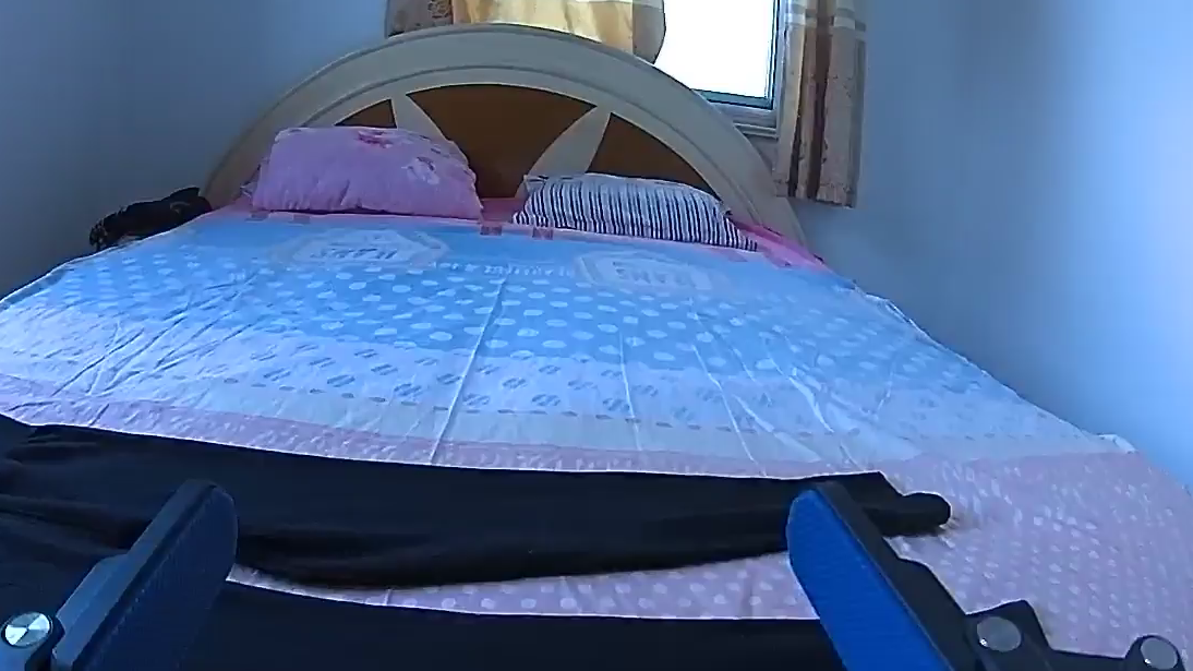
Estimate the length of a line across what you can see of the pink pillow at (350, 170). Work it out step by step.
Real span: about 56.5 cm
Endpoints: (262, 166), (474, 176)
Apparent span = sqrt((474 - 262)^2 + (176 - 166)^2) = 212 px
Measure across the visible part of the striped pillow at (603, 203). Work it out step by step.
Real span: about 55.9 cm
Endpoints: (527, 195), (729, 217)
Apparent span = sqrt((729 - 527)^2 + (217 - 195)^2) = 203 px
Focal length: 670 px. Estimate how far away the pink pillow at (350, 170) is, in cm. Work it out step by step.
Distance from the camera = focal length * real span / apparent span = 670 * 56.5 / 212 = 178.6 cm
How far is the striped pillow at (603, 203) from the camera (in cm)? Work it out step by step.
Distance from the camera = focal length * real span / apparent span = 670 * 55.9 / 203 = 184.5 cm
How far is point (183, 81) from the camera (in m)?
2.053
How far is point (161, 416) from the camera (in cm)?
57.7
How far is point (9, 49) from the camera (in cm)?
150.2
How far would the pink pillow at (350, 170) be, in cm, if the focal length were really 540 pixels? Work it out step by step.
Distance from the camera = focal length * real span / apparent span = 540 * 56.5 / 212 = 143.9 cm
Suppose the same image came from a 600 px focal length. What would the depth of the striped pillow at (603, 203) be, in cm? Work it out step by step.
Distance from the camera = focal length * real span / apparent span = 600 * 55.9 / 203 = 165.2 cm
